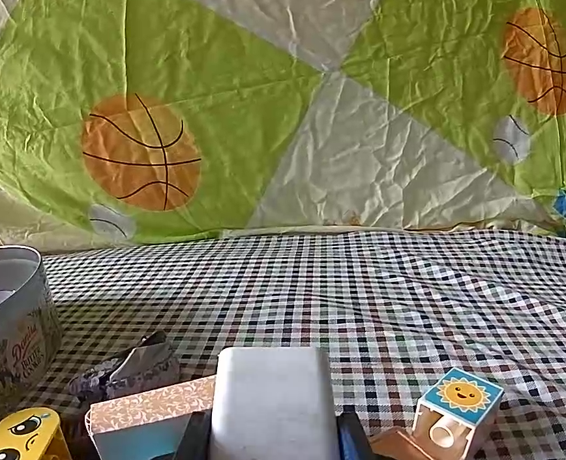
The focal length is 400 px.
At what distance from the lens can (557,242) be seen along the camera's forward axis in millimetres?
452

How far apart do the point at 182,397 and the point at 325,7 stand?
1.520ft

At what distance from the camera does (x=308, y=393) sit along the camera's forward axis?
0.111 m

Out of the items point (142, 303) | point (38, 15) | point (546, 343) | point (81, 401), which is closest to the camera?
point (81, 401)

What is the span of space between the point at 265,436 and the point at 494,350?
8.63 inches

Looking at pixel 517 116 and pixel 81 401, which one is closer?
pixel 81 401

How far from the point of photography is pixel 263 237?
20.85 inches

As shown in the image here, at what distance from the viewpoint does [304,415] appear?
104mm

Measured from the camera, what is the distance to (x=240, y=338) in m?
0.287

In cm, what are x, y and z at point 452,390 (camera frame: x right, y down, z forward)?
(8.3, 7.3, 16.8)

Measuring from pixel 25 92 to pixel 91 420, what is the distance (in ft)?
1.620

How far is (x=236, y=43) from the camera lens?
45.2 cm

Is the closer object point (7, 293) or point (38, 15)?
point (7, 293)

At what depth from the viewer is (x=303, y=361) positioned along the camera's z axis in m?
0.122

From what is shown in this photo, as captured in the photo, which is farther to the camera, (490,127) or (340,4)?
(490,127)

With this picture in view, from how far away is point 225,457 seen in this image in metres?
0.092

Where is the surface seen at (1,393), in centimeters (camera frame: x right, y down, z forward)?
(-18.5, 9.5, 19.8)

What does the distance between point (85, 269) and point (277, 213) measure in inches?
10.14

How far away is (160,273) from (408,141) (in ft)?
1.123

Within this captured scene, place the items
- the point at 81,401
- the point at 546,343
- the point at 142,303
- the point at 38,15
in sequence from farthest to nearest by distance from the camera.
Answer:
the point at 38,15
the point at 142,303
the point at 546,343
the point at 81,401

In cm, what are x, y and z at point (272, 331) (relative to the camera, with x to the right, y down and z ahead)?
(-0.8, 7.6, 29.4)

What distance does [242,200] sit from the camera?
0.512m

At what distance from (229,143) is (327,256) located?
0.595 feet
